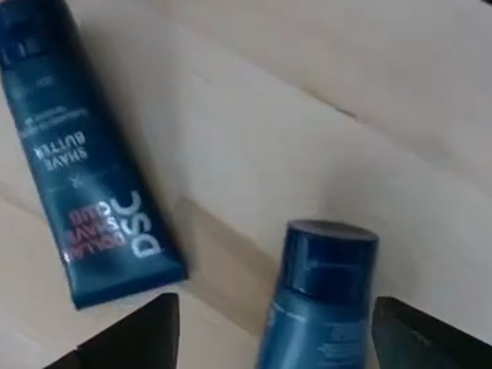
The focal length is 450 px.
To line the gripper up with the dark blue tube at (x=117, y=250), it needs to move 5.3 centimetres to the left.
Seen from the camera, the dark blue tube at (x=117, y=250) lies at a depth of 15.7 centimetres.
